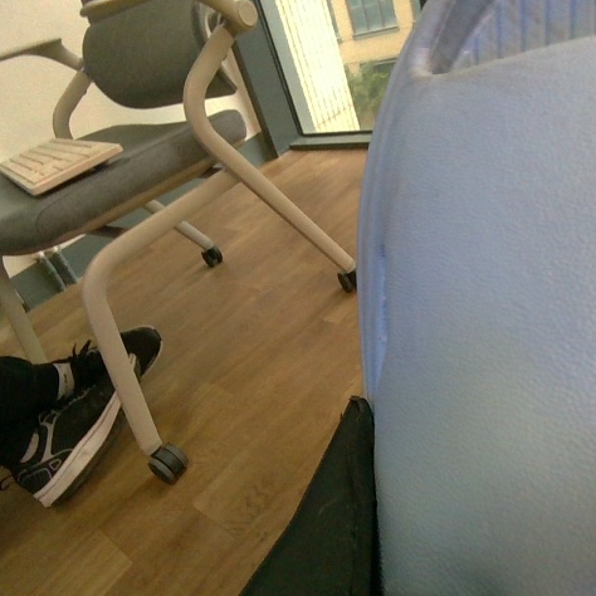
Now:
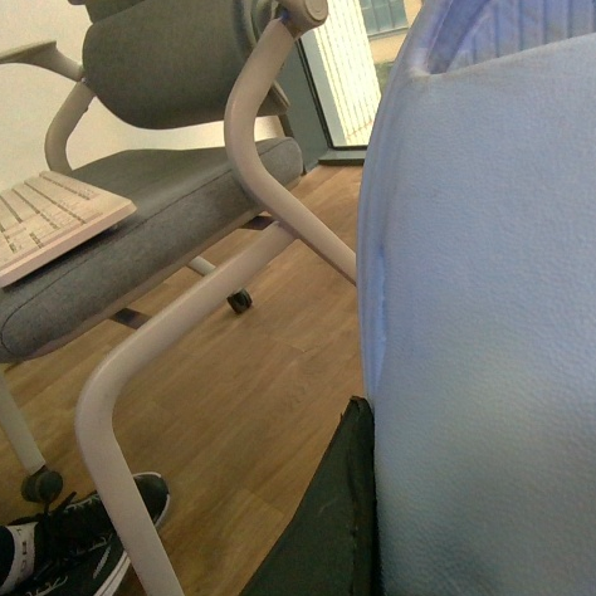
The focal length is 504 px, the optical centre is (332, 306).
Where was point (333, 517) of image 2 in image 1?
on the gripper
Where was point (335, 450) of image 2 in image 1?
on the gripper
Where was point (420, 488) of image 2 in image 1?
on the gripper
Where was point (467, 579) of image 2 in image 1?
on the gripper
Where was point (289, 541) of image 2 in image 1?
on the gripper
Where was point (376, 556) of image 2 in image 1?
on the gripper
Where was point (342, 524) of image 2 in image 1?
on the gripper
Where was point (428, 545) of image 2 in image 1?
on the gripper
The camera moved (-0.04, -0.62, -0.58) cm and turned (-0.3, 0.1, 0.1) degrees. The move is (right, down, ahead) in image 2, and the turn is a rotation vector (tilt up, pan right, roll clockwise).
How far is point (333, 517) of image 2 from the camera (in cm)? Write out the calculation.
Match in image 1: it moves with the camera, so can't triangulate
Depth: about 6.6 cm
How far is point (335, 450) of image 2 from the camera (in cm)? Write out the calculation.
Match in image 1: it moves with the camera, so can't triangulate
Depth: about 7.6 cm
